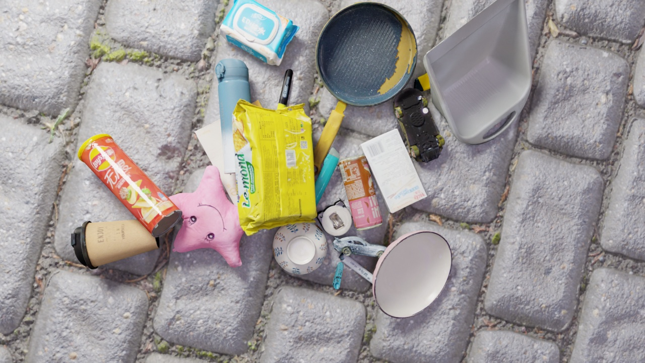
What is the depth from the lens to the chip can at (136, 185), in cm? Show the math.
Opposite edges: (86, 139), (171, 228)
Real span parallel to the image plane ~ 23.1 cm
Span in pixels = sqrt((171 - 86)**2 + (228 - 139)**2) = 123 px
Focal length ~ 460 px
Distance from the camera = focal length * real span / span in pixels = 460 * 23.1 / 123 = 86.4 cm
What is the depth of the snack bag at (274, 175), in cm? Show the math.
Opposite edges: (244, 99), (251, 235)
Real span parallel to the image plane ~ 25.7 cm
Span in pixels = sqrt((251 - 244)**2 + (235 - 99)**2) = 136 px
Distance from the camera = focal length * real span / span in pixels = 460 * 25.7 / 136 = 86.9 cm
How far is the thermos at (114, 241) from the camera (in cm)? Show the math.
Opposite edges: (80, 263), (157, 238)
Real span parallel to the image plane ~ 15.6 cm
Span in pixels = sqrt((157 - 80)**2 + (263 - 238)**2) = 81 px
Distance from the camera = focal length * real span / span in pixels = 460 * 15.6 / 81 = 88.6 cm
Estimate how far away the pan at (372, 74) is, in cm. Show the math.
Opposite edges: (387, 5), (316, 173)
Real span parallel to the image plane ~ 36.1 cm
Span in pixels = sqrt((387 - 316)**2 + (173 - 5)**2) = 182 px
Distance from the camera = focal length * real span / span in pixels = 460 * 36.1 / 182 = 91.2 cm
